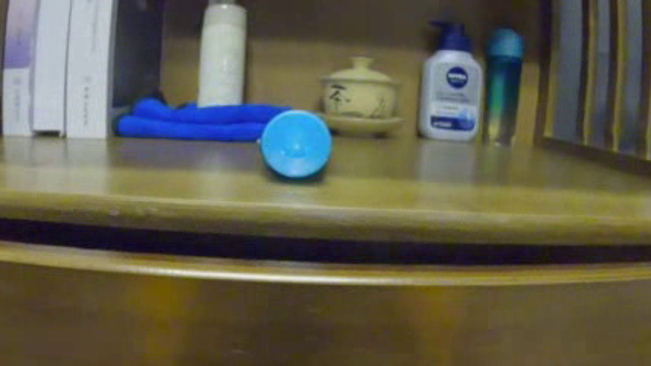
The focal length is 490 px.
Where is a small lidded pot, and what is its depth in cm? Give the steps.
Location: (362, 90)
Edge pixels: (320, 98), (398, 96)
Size in the image = sqrt((398 - 320)^2 + (98 - 96)^2) = 78 px
Actual size ≈ 7.4 cm
Distance = focal length * actual size / size in the image = 490 * 7.4 / 78 = 46.5 cm
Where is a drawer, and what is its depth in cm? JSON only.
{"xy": [49, 340], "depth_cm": 14.0}
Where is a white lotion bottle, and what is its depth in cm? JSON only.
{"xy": [450, 84], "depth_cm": 47.0}
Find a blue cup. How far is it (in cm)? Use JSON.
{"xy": [296, 145], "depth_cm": 21.8}
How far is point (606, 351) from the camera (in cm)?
14.8
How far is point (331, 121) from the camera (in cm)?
45.3
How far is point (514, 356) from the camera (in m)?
0.146
